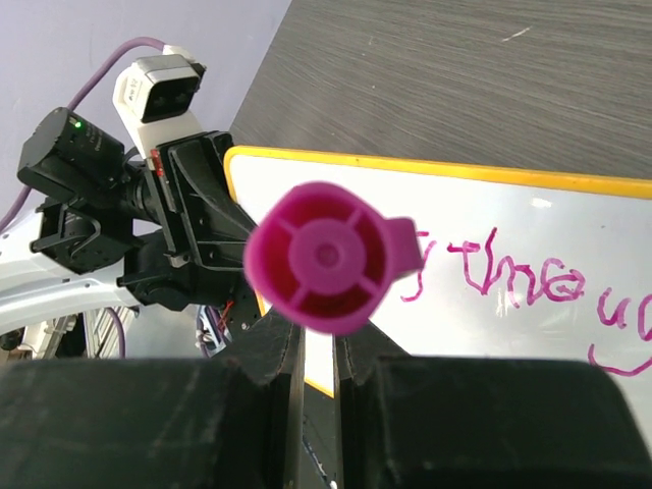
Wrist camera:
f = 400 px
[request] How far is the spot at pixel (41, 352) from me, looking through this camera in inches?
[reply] 45.4 inches
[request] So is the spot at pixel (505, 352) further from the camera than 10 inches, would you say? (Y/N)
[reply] N
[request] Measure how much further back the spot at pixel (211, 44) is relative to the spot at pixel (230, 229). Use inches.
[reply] 13.5 inches
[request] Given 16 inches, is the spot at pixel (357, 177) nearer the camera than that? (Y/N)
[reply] Y
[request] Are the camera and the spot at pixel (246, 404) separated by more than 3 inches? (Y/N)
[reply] N
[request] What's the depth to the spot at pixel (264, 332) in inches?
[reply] 3.7 inches
